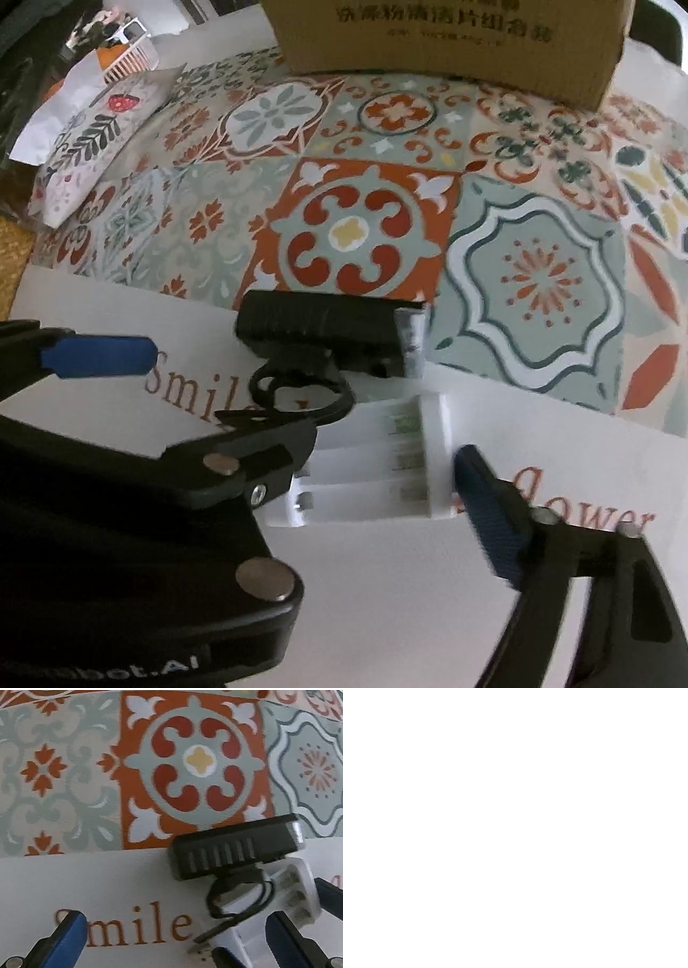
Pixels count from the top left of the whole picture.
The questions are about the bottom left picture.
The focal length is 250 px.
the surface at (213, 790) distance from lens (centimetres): 14
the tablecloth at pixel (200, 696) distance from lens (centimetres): 15
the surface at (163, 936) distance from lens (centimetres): 13
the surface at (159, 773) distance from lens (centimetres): 14
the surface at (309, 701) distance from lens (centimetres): 16
